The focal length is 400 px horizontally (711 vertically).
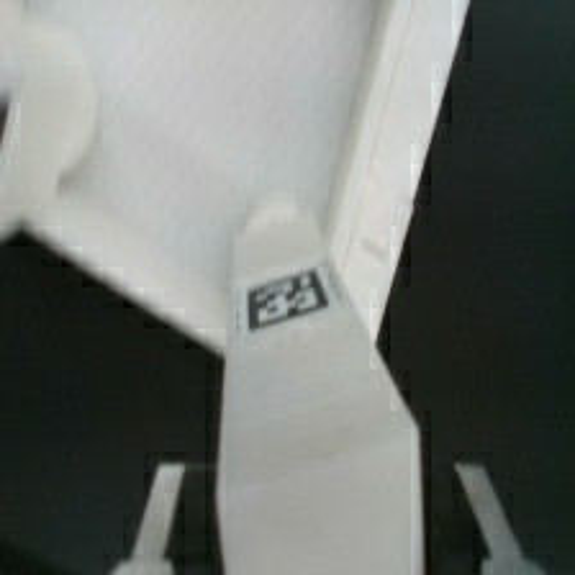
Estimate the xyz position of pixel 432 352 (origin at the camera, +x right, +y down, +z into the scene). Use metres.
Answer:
(0.073, 0.020, 0.210)

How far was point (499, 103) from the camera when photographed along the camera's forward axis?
0.636 feet

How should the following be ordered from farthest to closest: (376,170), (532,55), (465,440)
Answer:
(465,440), (532,55), (376,170)

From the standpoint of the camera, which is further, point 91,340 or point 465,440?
point 465,440

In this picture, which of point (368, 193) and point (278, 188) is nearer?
point (368, 193)

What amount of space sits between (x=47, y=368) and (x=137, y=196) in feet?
0.222

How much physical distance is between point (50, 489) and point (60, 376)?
36 mm

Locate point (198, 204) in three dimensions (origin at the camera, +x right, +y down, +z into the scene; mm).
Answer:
(-44, -21, 191)

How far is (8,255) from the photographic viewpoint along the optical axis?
19.0 cm

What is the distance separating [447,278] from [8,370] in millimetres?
219

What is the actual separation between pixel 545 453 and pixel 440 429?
0.201 ft

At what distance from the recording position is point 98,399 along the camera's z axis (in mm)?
203

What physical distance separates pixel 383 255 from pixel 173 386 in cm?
11.0

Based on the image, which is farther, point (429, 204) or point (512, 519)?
point (512, 519)

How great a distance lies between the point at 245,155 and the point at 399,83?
0.232 ft

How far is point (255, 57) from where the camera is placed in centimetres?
18.2

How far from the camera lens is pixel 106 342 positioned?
0.654 ft

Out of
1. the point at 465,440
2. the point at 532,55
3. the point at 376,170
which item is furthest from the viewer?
the point at 465,440

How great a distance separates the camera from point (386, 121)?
16.5cm

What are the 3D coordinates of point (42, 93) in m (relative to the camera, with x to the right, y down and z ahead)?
(-0.082, -0.035, 0.133)

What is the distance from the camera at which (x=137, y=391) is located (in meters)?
0.204

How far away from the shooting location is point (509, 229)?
20.4 centimetres

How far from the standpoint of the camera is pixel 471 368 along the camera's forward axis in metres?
0.213
